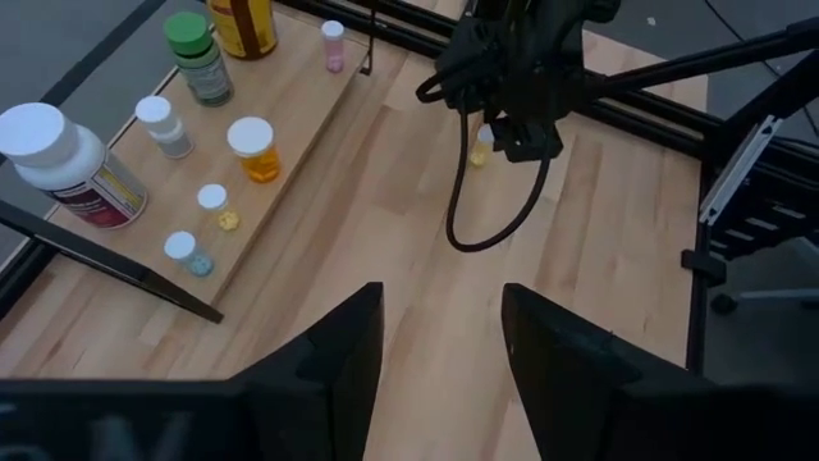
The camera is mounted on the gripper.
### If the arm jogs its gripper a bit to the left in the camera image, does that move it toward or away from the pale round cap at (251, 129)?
toward

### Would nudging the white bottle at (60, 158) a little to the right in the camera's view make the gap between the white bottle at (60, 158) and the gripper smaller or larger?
smaller

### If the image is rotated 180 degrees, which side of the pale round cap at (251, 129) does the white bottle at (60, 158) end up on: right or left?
right

